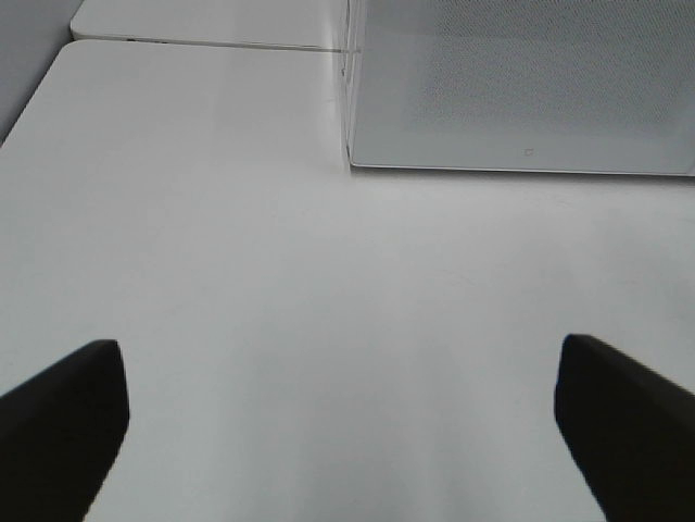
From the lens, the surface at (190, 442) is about 34 cm away.
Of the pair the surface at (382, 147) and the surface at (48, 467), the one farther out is the surface at (382, 147).
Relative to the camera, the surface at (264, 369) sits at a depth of 38 cm.
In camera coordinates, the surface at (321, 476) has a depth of 33 cm.
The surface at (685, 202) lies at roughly 50 cm from the camera.
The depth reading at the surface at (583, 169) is 51 cm.
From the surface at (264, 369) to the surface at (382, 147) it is 22 cm.
